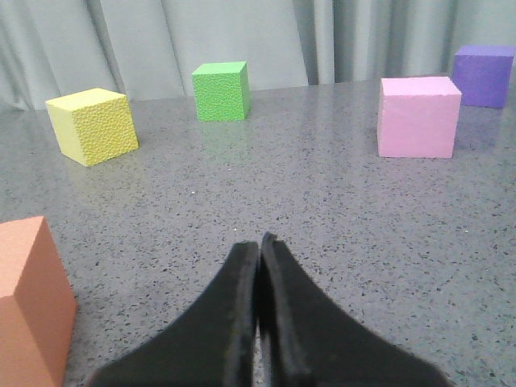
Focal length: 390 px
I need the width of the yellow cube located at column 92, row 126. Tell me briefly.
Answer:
0.085 m wide.
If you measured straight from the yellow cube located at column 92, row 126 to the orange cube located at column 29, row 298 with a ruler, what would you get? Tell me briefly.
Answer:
Around 0.259 m.
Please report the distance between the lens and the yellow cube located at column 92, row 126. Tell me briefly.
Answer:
Around 0.395 m.
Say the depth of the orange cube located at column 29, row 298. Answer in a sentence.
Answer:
Its depth is about 0.166 m.
